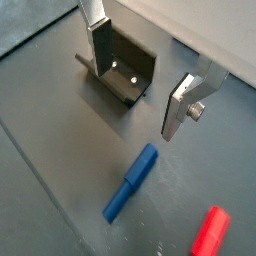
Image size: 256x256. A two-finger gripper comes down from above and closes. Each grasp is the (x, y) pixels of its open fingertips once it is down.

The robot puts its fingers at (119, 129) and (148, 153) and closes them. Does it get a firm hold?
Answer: No

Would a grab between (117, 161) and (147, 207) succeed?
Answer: Yes

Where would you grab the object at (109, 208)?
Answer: [[120, 170], [143, 197]]

